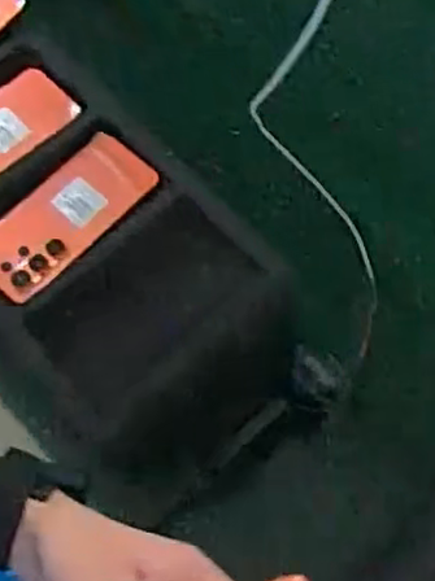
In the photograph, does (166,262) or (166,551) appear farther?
(166,262)

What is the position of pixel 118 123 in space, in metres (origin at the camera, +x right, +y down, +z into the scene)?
(-0.092, -0.156, 0.818)

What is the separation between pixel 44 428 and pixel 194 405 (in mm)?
129

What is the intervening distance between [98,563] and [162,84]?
1.637 feet

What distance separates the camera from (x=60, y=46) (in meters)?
0.859

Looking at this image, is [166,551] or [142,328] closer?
[166,551]

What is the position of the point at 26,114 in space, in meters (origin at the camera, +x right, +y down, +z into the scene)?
(-0.179, -0.166, 0.832)

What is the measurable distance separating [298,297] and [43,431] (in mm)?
250

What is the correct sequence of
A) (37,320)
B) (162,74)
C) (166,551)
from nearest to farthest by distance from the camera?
(166,551)
(37,320)
(162,74)

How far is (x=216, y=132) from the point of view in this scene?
797 millimetres

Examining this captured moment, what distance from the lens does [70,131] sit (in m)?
0.824

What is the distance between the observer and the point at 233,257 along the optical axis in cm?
77.8

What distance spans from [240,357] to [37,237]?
20.9 cm

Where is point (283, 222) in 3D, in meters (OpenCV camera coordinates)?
(0.061, -0.062, 0.783)

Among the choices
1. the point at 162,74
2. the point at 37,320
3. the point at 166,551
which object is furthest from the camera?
the point at 162,74

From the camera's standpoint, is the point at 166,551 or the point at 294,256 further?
the point at 294,256

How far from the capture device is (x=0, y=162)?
31.99 inches

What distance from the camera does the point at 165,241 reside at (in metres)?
0.783

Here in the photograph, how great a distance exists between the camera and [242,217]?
2.559 ft

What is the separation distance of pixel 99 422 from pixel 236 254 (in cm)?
19.0

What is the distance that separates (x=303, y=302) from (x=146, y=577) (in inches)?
13.68

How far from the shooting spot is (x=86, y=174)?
80.1 centimetres

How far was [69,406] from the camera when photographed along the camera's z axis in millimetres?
757
